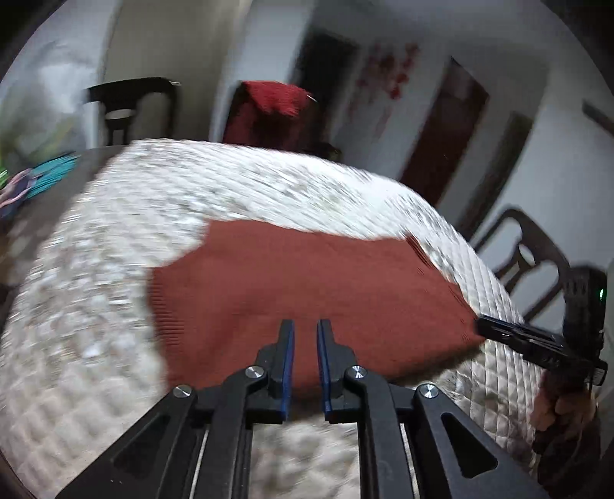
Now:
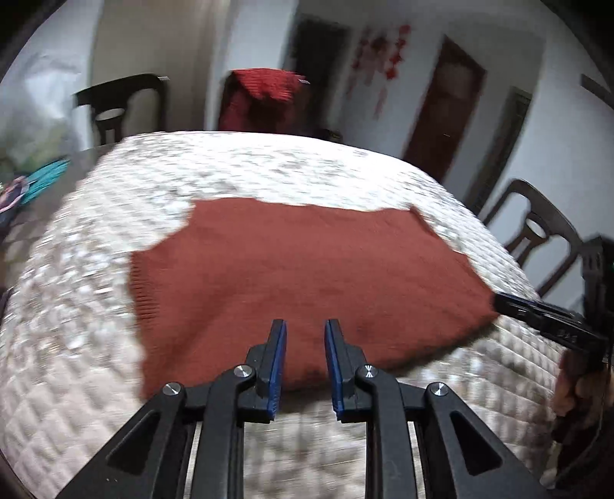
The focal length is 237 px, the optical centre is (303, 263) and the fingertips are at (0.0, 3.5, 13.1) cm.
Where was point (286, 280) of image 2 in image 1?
[293, 303]
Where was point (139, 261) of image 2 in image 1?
[157, 278]
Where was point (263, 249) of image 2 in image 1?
[273, 272]
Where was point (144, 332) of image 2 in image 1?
[164, 346]
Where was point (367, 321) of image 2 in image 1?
[365, 341]
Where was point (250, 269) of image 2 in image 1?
[260, 290]
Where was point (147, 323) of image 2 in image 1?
[167, 338]
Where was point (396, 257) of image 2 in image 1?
[393, 284]
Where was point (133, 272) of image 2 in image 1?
[152, 288]
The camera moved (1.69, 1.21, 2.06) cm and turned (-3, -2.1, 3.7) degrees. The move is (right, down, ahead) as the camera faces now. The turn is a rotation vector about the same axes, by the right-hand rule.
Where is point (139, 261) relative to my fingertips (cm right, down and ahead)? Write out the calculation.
In image 1: (157, 278)
Lens distortion: too large to triangulate
Depth ≈ 15.8 cm
Right of the camera ≈ -13.3 cm
Down from the camera ≈ -0.2 cm
From the fingertips = (right, down, depth) − fingertips = (-13.3, -0.2, 15.8) − (0.0, 3.5, 13.1) = (-13.3, -3.7, 2.7) cm
Would closing now pinch that exact spot? no
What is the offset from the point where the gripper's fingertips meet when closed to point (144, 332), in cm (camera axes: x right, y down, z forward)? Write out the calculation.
In image 1: (164, 346)
Lens distortion: too large to triangulate
Depth ≈ 12.3 cm
Right of the camera ≈ -10.2 cm
Down from the camera ≈ 4.4 cm
From the fingertips = (right, down, depth) − fingertips = (-10.2, 4.4, 12.3) − (0.0, 3.5, 13.1) = (-10.2, 0.9, -0.8) cm
Would closing now pinch that exact spot? no
